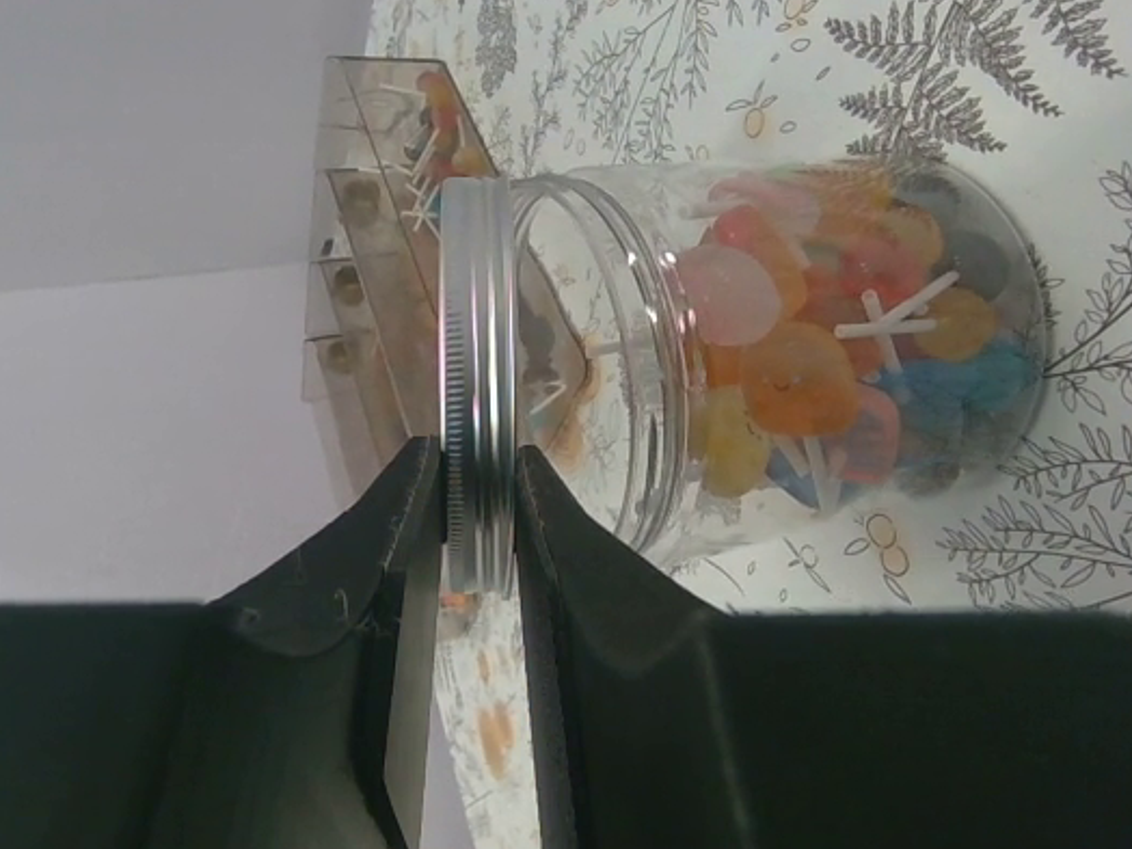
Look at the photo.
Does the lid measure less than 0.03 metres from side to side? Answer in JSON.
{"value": true}
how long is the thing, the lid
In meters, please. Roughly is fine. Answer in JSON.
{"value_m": 0.07}
